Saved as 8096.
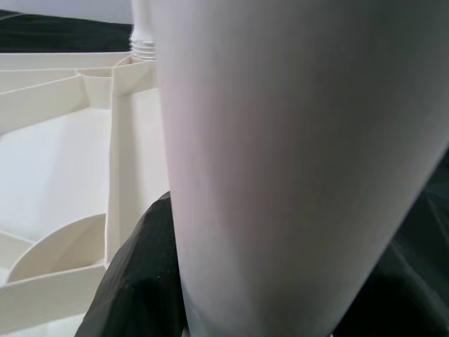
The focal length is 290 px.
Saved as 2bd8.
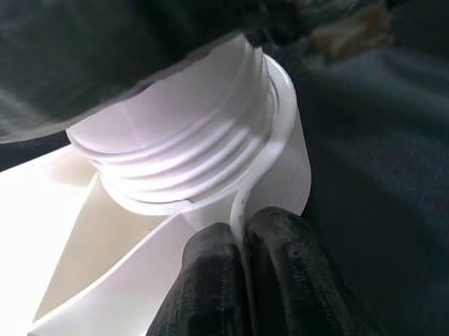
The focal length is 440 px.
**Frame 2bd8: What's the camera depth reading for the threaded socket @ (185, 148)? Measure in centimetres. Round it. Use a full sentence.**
From the look of it, the threaded socket @ (185, 148) is 9 cm from the camera.

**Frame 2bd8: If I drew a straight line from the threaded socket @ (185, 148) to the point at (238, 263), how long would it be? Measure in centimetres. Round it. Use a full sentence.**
The Euclidean distance from the threaded socket @ (185, 148) to the point at (238, 263) measures 3 cm.

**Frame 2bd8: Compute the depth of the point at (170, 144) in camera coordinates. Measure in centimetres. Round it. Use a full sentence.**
The distance from the camera to the point at (170, 144) is 9 cm.

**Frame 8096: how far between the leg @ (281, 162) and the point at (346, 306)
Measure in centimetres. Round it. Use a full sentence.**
The 3D distance between the leg @ (281, 162) and the point at (346, 306) comes to 4 cm.

